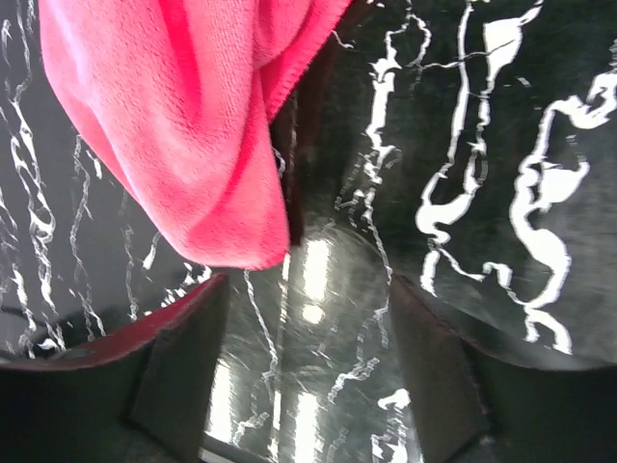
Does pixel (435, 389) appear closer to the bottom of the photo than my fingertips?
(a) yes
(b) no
a
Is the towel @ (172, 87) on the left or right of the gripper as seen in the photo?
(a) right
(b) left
b
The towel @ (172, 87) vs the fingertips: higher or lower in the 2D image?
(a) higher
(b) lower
a
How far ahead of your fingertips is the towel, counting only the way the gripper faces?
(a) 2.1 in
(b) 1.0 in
a
